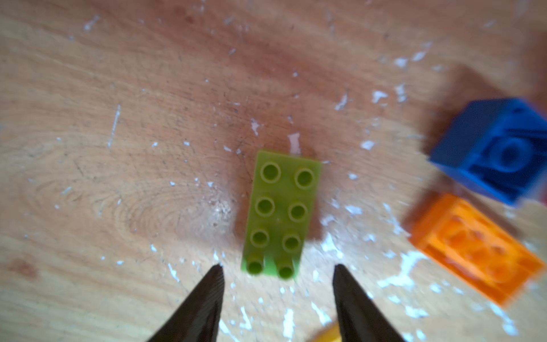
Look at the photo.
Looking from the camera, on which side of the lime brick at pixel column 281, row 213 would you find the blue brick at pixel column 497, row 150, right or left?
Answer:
right
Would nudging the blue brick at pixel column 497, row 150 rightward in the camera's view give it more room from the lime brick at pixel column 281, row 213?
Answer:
yes
